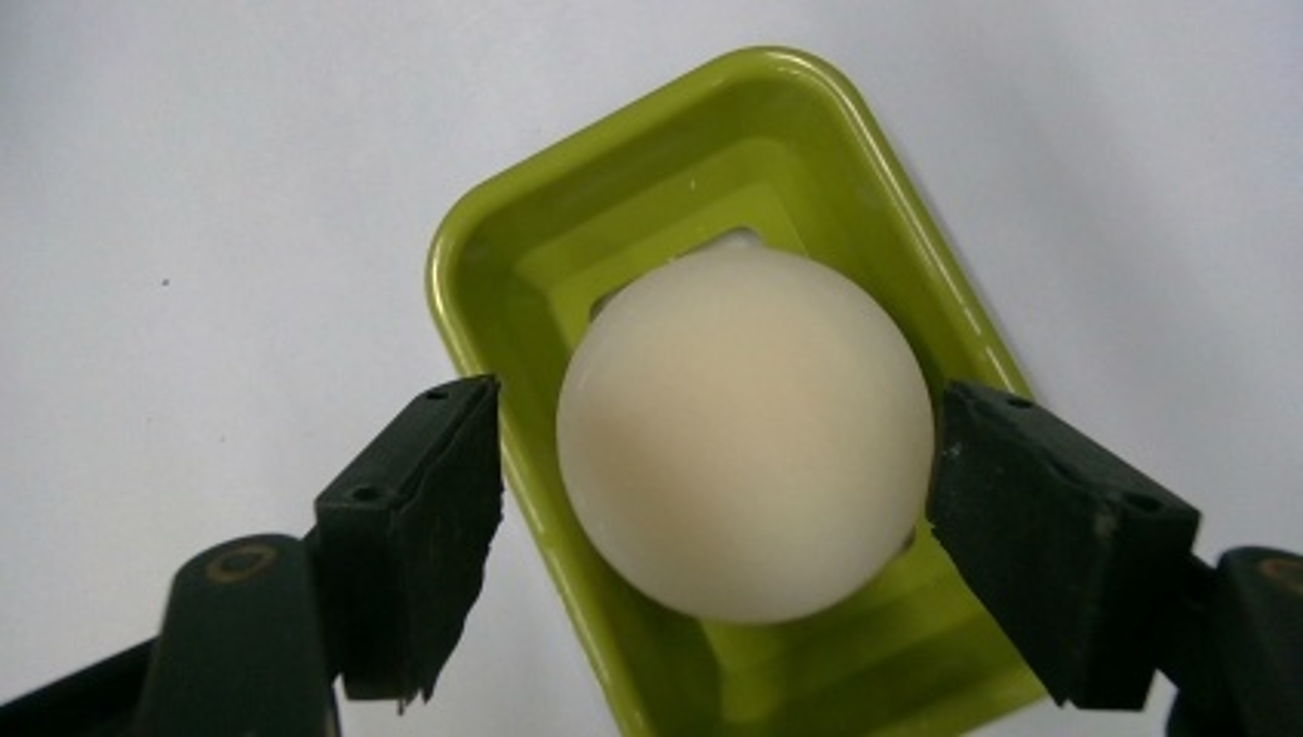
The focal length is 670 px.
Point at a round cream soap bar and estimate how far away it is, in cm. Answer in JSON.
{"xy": [745, 416], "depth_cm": 11.1}
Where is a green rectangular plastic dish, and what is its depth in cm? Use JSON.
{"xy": [748, 145], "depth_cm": 14.4}
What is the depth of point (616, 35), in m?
0.167
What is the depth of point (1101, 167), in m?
0.150
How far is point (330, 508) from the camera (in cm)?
6.4
